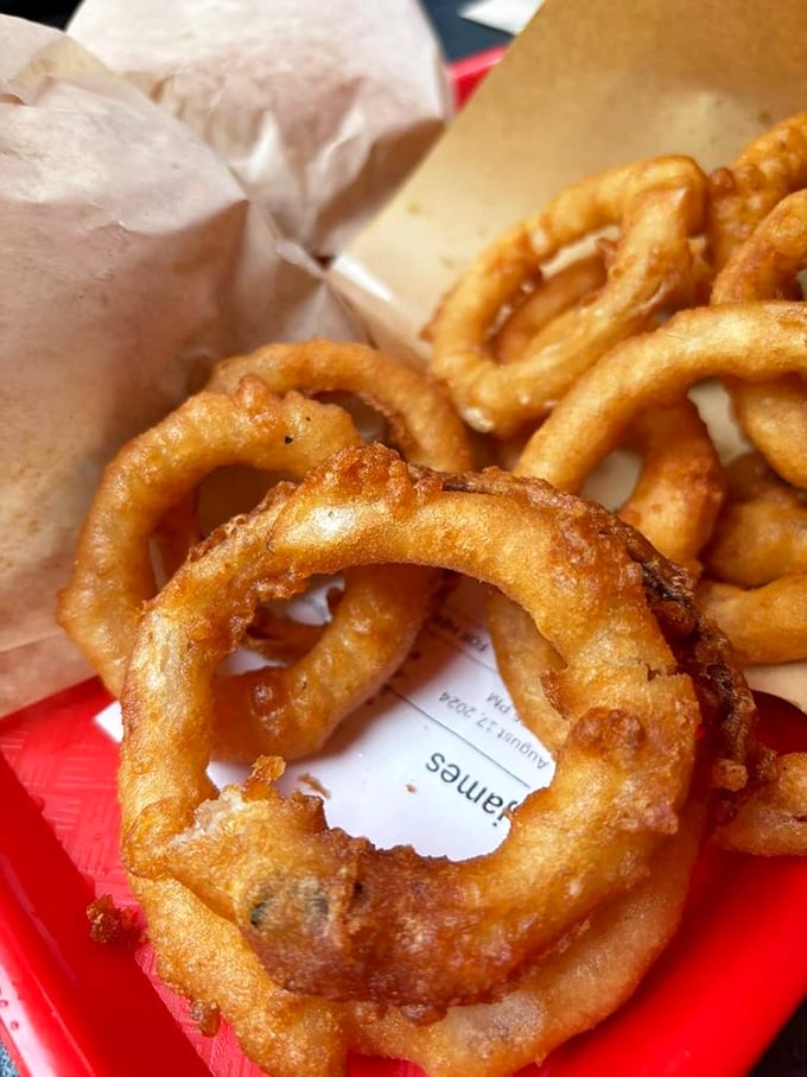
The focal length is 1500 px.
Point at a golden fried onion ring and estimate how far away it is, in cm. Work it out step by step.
Pixel: (401, 892)
Edge pixels: (145, 873), (686, 583)
Apparent span = sqrt((686 - 145)**2 + (873 - 583)**2) = 614 px
Actual span ~ 8.8 cm
Depth = focal length * actual span / apparent span = 1500 * 8.8 / 614 = 21.5 cm
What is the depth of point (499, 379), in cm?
27.9
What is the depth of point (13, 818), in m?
0.264
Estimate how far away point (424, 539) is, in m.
0.233
